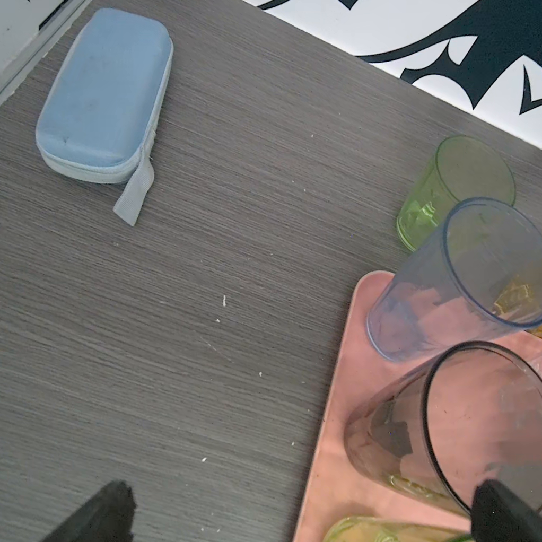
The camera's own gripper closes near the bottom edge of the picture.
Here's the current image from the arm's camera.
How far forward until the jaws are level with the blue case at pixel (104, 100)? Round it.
28 cm in the pointing direction.

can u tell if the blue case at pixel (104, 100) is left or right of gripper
Left, as far as I can tell.

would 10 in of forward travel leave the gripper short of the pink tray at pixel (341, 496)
No

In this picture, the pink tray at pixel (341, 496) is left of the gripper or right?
Looks like right.

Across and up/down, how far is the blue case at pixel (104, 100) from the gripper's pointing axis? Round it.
Move 16 cm to the left and 9 cm up.

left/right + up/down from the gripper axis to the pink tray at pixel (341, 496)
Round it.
To line the gripper up with the pink tray at pixel (341, 496) in its own frame, it should move 3 cm to the right and 17 cm down.

